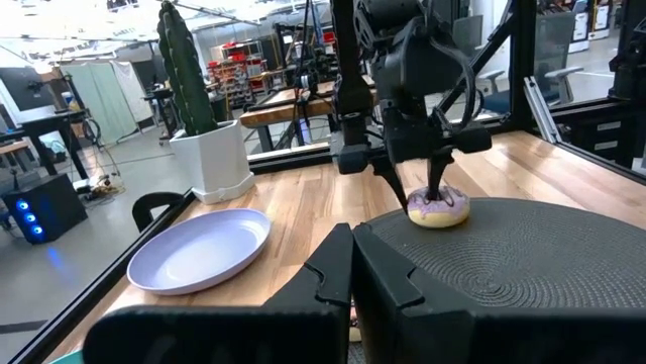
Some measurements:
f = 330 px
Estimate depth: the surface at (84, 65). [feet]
The depth is 12.2 feet.
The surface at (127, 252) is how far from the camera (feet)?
Looks like 1.7 feet.
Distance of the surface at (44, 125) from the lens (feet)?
Roughly 10.2 feet.
